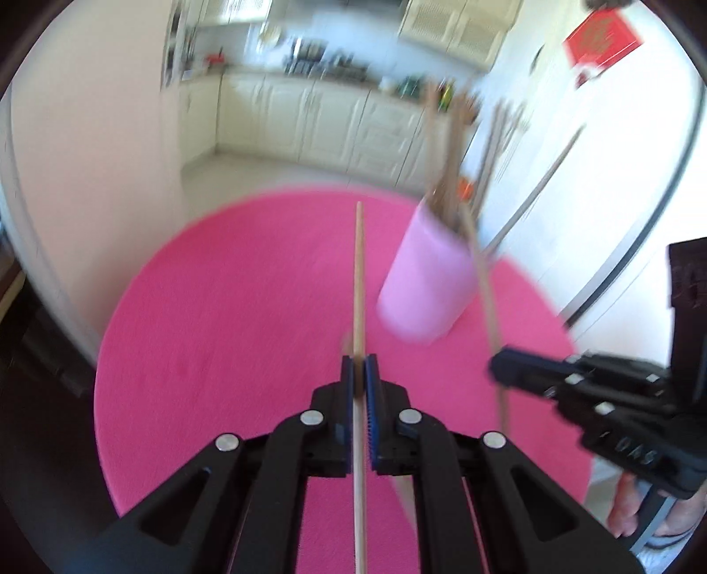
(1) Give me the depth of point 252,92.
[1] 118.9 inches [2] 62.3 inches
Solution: 2
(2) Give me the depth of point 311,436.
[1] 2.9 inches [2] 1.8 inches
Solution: 1
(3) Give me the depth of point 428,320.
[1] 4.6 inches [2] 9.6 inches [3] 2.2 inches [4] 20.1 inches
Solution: 2
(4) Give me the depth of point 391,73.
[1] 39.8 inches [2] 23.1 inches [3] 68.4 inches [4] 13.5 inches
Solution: 3
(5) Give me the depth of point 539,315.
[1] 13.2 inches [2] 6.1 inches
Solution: 1
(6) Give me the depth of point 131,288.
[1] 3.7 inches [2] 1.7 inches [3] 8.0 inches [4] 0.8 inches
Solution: 3
